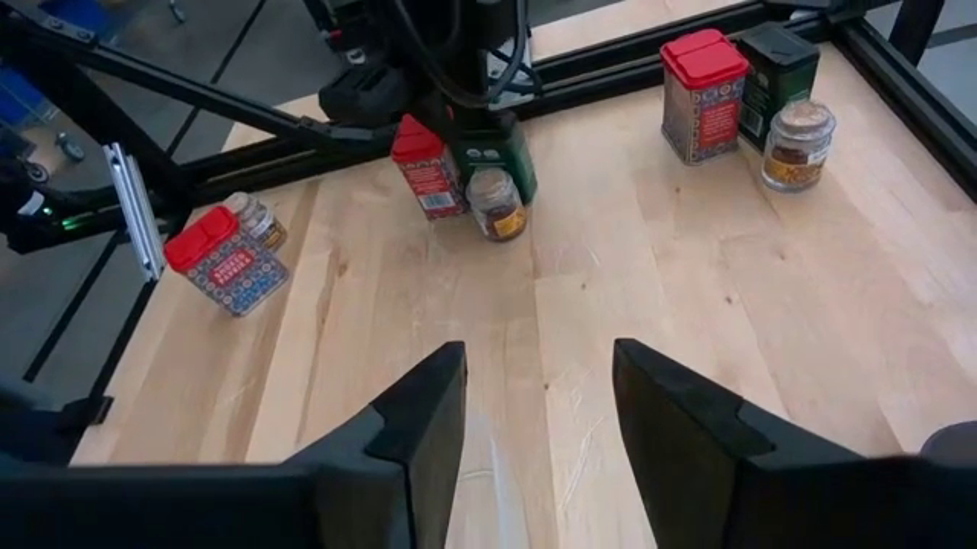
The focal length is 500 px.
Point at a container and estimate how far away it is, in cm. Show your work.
Pixel: (704, 61)
Opposite edges: (665, 97), (740, 96)
Apparent span = sqrt((740 - 665)**2 + (97 - 96)**2) = 75 px
Physical span ~ 5.8 cm
Distance from the camera = focal length * physical span / apparent span = 500 * 5.8 / 75 = 38.7 cm
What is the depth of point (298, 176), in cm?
57.9
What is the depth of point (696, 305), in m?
0.342
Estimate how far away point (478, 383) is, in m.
0.356
